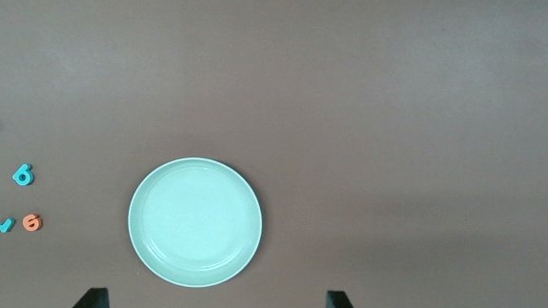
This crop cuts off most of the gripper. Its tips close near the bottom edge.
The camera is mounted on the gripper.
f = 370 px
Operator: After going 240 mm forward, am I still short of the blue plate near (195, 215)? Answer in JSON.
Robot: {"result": true}
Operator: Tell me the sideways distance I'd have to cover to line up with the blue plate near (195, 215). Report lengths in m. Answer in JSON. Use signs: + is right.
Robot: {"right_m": -0.061}
